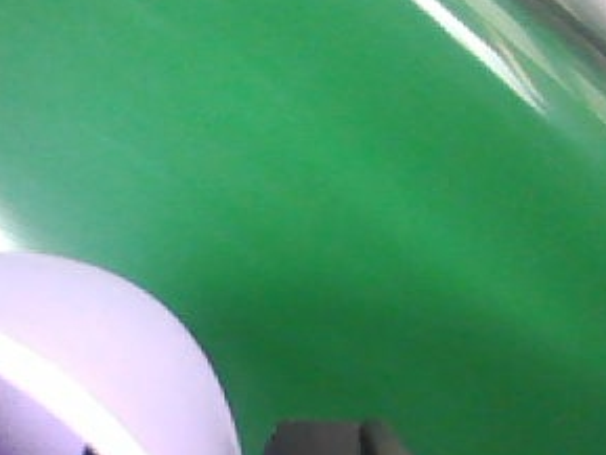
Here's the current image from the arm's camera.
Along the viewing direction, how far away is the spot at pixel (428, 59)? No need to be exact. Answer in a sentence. The spot at pixel (428, 59) sits about 259 mm away.
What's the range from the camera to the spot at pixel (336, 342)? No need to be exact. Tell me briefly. Depth: 250 mm.
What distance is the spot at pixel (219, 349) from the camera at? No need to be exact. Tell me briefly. Approximately 249 mm.
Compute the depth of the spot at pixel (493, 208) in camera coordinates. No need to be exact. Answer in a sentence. That's 255 mm.
